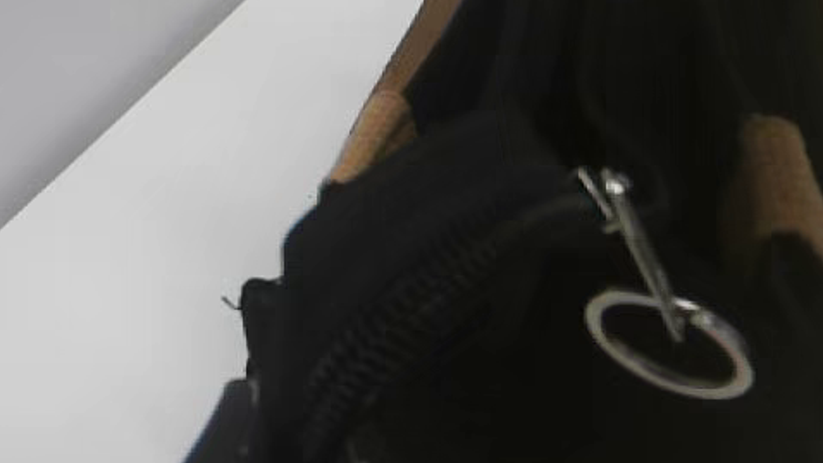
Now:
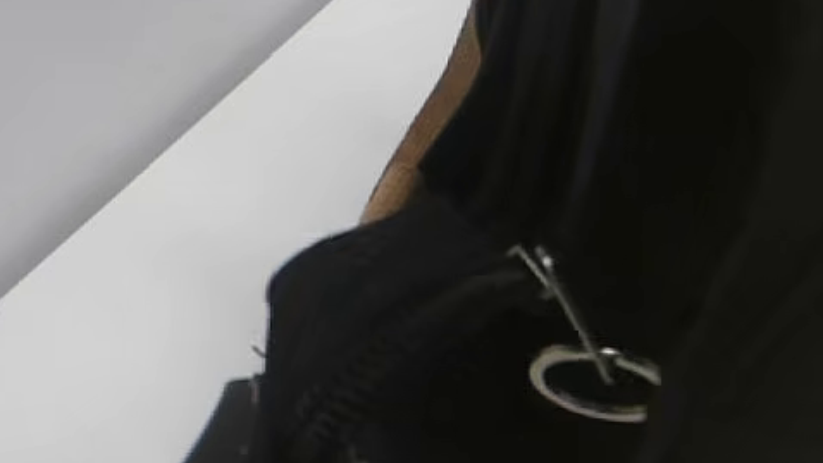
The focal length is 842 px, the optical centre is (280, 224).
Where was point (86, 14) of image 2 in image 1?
out of view
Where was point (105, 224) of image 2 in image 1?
[64, 188]
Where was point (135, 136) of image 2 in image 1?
[93, 97]
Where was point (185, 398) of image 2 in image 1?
[152, 366]
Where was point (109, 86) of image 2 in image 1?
[64, 44]
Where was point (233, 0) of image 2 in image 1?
out of view
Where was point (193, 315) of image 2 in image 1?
[159, 280]
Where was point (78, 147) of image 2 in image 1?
[33, 109]
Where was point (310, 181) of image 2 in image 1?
[279, 136]
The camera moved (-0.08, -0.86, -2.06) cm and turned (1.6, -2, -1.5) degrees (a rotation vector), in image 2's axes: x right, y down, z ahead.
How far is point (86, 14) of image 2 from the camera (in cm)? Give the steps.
Same point in image 1: out of view, so can't triangulate
Depth ≈ 48.1 cm
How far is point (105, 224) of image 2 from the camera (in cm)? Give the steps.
Same point in image 1: (64, 188)
Lens distortion: small
With the camera's turn undone = (64, 188) rotated by (-1.6, 2, 1.5) degrees = (96, 207)
Disparity in y = 207 - 224 = -17 px
Pixels from centre = 207 - 224 = -17 px
Depth = (focal length × move down - pixels from centre × move ahead) / disparity = (842 × (-0.86) - (-17) × (-2.06)) / (-17) = (-724.12 - 35.02) / (-17) = -759.14 / (-17) = 44.7 cm
